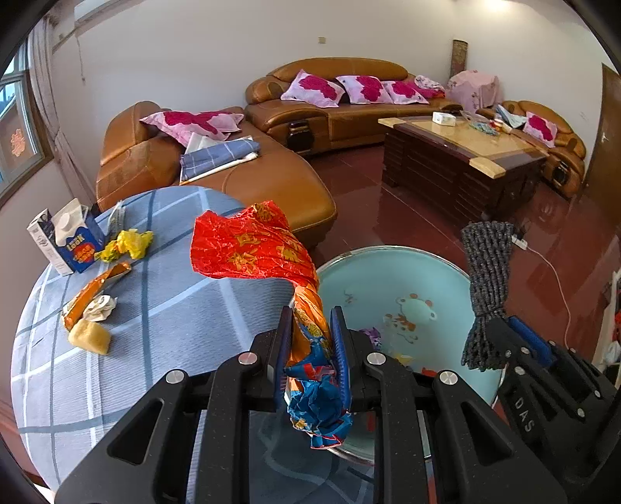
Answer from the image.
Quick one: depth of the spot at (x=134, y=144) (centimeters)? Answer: Roughly 88.6 cm from the viewpoint.
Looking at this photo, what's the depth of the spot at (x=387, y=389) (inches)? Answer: Approximately 2.4 in.
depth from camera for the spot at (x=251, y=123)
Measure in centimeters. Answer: Estimated at 175.1 cm.
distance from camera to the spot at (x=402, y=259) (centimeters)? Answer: The camera is 26.4 cm from the spot at (x=402, y=259).
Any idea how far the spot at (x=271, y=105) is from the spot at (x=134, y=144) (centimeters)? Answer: ~119.4 cm
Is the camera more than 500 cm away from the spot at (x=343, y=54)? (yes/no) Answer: no
